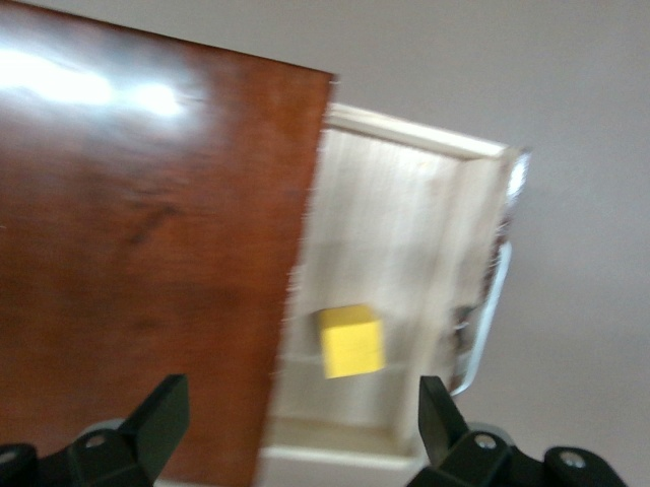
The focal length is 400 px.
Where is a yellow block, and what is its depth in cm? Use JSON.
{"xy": [350, 329], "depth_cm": 35.4}
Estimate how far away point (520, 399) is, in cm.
56.6
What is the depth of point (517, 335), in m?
0.549
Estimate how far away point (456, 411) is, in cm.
12.2
